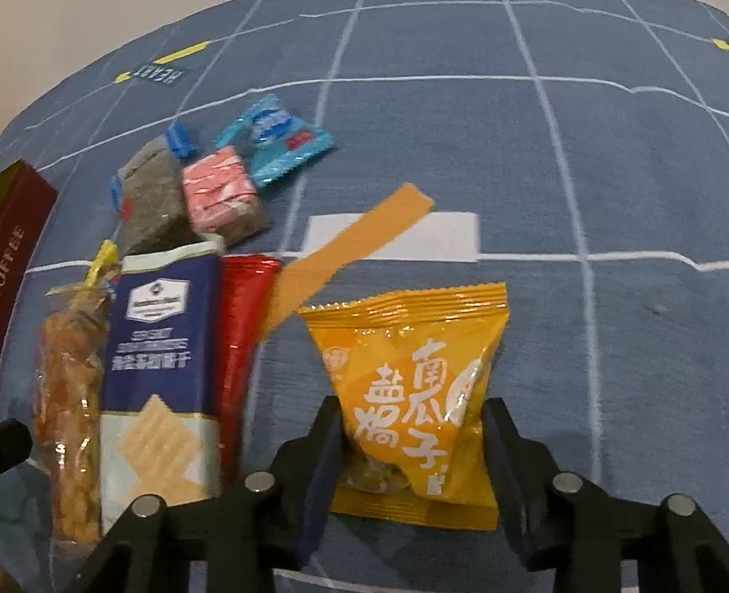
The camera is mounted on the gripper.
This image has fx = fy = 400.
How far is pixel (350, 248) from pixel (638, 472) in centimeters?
14.1cm
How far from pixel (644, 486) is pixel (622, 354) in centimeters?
4.9cm
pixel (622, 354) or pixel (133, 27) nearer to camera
Pixel (622, 354)
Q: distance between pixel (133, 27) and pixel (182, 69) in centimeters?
25.2cm
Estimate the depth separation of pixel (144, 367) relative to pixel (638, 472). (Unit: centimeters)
2.8cm
